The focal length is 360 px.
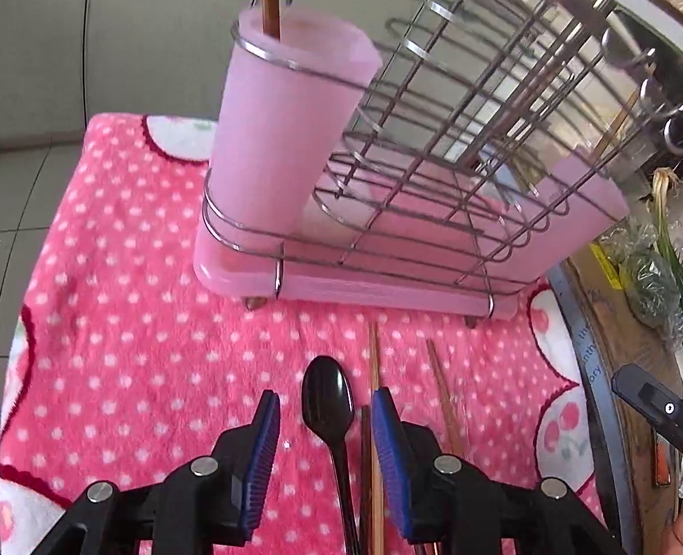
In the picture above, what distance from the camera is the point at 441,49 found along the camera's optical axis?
82.0 centimetres

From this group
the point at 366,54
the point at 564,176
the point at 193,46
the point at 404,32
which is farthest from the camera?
the point at 404,32

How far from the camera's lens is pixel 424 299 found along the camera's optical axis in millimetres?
250

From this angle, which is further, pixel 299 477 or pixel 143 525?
pixel 299 477

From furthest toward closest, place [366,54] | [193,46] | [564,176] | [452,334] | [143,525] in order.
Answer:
1. [193,46]
2. [452,334]
3. [564,176]
4. [366,54]
5. [143,525]

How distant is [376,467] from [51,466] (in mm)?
194

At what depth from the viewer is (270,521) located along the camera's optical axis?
0.529 feet

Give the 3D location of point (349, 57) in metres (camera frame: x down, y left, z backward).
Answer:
(-0.091, -0.004, -0.127)

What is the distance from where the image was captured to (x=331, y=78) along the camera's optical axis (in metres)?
0.12

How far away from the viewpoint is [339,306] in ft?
0.84

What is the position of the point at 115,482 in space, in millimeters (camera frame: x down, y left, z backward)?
(106, 120, -136)

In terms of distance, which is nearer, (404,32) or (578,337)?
(578,337)

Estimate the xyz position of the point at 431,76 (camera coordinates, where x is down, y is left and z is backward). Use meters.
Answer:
(-0.594, -0.264, -0.900)

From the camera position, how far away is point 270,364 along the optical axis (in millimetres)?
213

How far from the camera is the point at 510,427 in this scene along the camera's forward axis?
0.852 feet

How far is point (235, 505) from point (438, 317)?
0.25 m

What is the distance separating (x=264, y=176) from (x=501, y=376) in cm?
25.7

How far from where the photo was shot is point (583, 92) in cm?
69.0

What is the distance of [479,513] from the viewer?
0.190ft

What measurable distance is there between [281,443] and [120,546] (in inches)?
5.80

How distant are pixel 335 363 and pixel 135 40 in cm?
87.2

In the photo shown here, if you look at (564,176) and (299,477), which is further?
(564,176)

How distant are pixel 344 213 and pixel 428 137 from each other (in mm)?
1017
